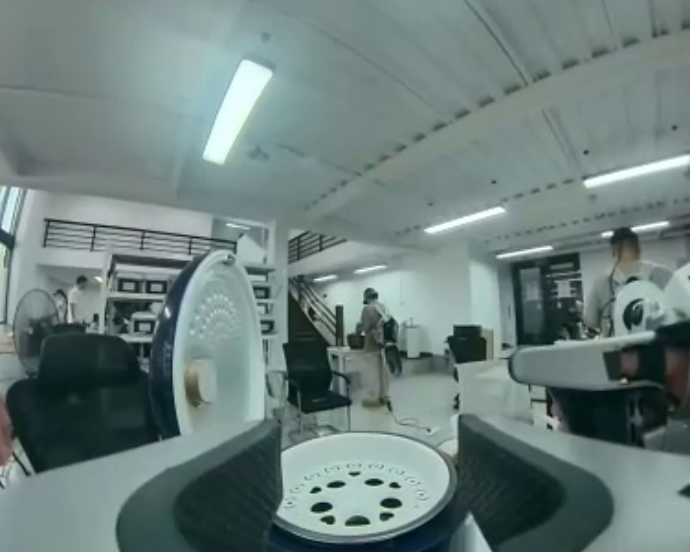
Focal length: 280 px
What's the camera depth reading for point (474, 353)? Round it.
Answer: It's about 2.8 m away.
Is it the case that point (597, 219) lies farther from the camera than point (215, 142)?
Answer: yep
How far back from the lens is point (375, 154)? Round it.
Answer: It's 2.7 m away.
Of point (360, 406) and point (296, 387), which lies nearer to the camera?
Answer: That would be point (296, 387).
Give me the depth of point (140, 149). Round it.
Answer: The camera is 2.3 m from point (140, 149).
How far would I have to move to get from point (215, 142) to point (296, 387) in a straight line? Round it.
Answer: 2.1 m
